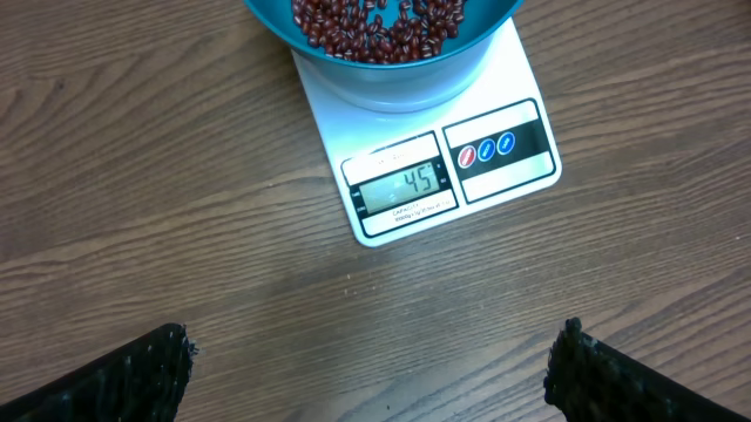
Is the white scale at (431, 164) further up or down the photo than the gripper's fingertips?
up

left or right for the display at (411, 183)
right

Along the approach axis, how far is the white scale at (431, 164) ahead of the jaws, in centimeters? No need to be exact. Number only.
18

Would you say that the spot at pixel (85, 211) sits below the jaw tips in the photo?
no

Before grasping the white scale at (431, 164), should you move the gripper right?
yes

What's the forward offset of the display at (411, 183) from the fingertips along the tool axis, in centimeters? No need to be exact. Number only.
17

